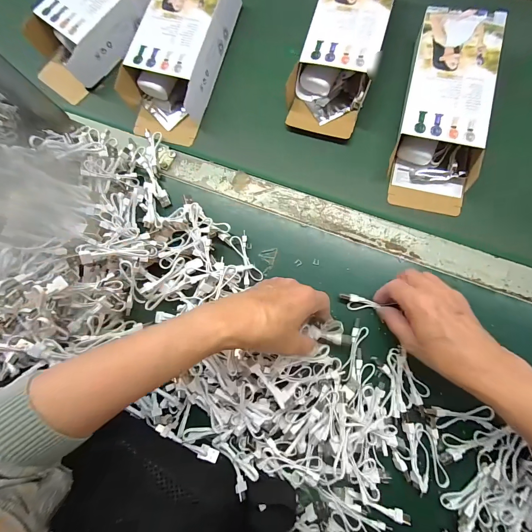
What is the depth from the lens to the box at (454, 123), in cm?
36.7
